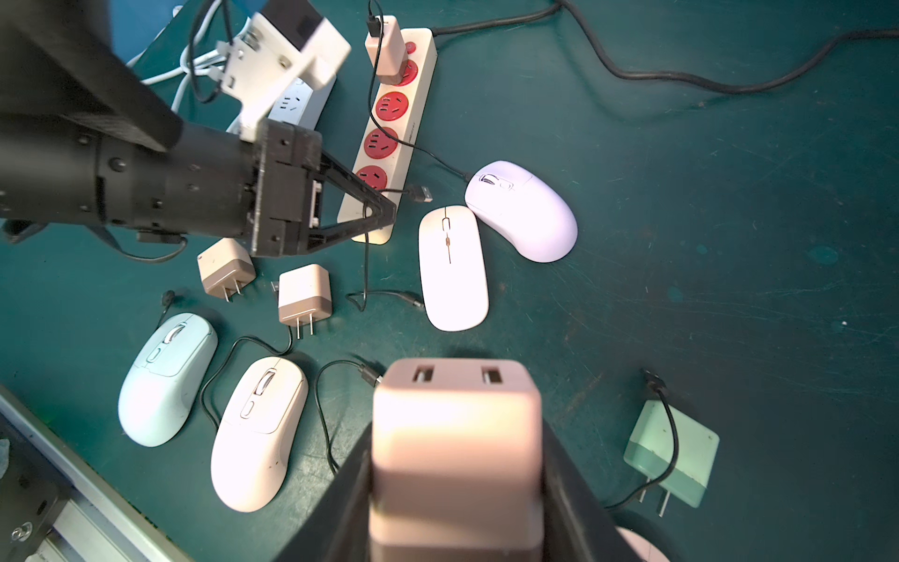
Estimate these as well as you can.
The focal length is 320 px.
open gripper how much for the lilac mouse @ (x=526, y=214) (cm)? around 5.9 cm
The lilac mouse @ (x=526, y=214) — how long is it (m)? around 0.112 m
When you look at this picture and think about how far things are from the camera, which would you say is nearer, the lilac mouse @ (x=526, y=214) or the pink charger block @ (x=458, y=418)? the pink charger block
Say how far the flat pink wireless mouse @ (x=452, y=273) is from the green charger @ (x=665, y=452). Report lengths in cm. around 19.3 cm
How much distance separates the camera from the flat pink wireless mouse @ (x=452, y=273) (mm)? around 280 mm
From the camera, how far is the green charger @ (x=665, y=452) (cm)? around 21.1 cm
